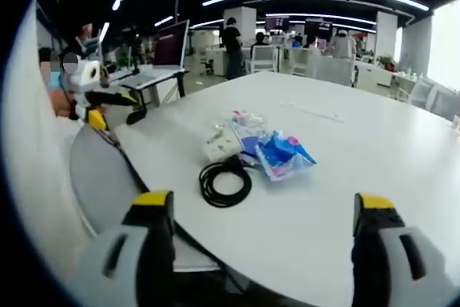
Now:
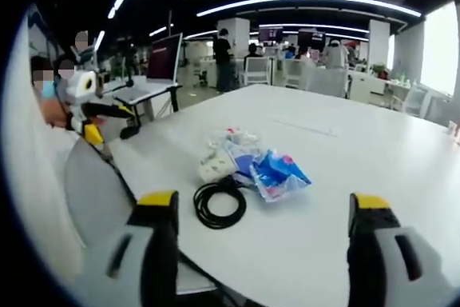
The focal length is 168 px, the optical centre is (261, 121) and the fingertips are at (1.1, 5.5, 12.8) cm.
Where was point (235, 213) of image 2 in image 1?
[241, 191]
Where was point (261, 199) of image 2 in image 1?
[266, 178]
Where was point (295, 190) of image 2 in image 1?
[300, 169]
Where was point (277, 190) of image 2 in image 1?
[282, 169]
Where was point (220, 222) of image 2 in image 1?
[225, 201]
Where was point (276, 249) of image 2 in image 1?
[280, 228]
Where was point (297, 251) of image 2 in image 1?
[301, 232]
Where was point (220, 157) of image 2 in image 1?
[226, 137]
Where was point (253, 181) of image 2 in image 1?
[259, 160]
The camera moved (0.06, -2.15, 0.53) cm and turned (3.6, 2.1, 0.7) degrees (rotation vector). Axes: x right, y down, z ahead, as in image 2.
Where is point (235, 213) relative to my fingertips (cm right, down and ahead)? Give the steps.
In image 1: (241, 191)
Lens distortion: too large to triangulate
Depth by eye: about 28.4 cm
Right of the camera: about -4.9 cm
Down from the camera: about 17.5 cm
From the fingertips = (right, down, depth) - fingertips = (-4.9, 17.5, 28.4) - (1.1, 5.5, 12.8) = (-6.0, 12.0, 15.6) cm
Between the fingers? no
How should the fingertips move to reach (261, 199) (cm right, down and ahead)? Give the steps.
In image 1: (266, 178)
Lens distortion: small
With the camera's turn undone = (266, 178) rotated by (-3.6, -2.1, -0.7) degrees = (261, 190)
Disparity in y = 190 - 199 = -9 px, too small to triangulate
Depth by eye: about 32.8 cm
Right of the camera: about -0.1 cm
Down from the camera: about 16.5 cm
From the fingertips = (right, down, depth) - fingertips = (-0.1, 16.5, 32.8) - (1.1, 5.5, 12.8) = (-1.2, 11.0, 20.0) cm
Between the fingers? no
